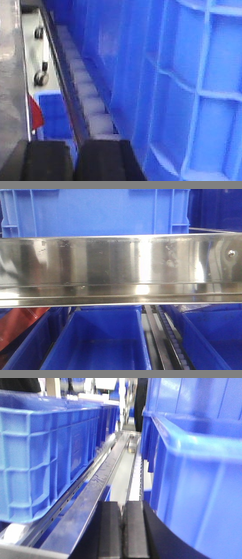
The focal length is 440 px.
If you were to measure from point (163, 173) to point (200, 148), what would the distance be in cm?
3.2

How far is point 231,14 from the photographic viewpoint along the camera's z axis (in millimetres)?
234

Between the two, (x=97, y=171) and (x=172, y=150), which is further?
(x=172, y=150)

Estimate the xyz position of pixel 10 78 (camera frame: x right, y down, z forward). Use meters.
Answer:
(-0.114, -0.012, 0.444)

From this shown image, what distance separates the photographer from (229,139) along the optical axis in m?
0.271

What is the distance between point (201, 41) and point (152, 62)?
0.061 meters

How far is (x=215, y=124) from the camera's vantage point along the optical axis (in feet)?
0.870

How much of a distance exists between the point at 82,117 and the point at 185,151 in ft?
0.567

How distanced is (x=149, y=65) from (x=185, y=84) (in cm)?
4.5

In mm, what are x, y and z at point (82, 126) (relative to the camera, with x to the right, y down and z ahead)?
(-36, 33, 414)

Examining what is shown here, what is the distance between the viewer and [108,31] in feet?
1.385

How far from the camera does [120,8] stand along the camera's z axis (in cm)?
37.3

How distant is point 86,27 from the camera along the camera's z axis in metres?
0.523

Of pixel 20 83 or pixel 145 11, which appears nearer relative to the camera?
pixel 145 11

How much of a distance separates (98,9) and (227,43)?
239mm

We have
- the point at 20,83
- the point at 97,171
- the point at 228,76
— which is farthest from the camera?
the point at 20,83

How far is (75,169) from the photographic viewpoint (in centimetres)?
9.8

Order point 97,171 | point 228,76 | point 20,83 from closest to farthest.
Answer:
1. point 97,171
2. point 228,76
3. point 20,83

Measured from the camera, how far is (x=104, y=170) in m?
0.097

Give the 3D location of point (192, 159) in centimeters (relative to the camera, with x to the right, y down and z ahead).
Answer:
(4.2, 4.0, 27.2)

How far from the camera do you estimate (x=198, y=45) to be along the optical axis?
0.799ft

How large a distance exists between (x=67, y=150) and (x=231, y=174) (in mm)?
191

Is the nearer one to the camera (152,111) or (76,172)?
(76,172)
